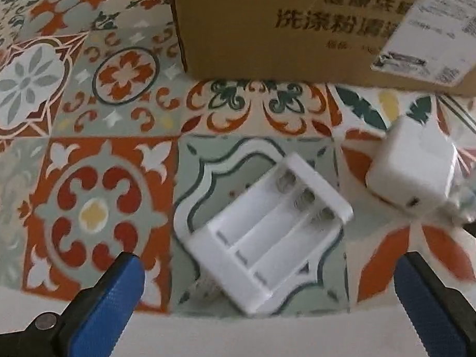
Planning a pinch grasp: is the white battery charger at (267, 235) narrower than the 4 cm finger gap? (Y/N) N
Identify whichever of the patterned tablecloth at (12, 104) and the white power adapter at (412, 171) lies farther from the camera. patterned tablecloth
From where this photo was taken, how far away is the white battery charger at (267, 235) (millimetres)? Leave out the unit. 157
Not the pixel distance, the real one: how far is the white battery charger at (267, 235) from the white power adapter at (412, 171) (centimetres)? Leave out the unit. 8.2
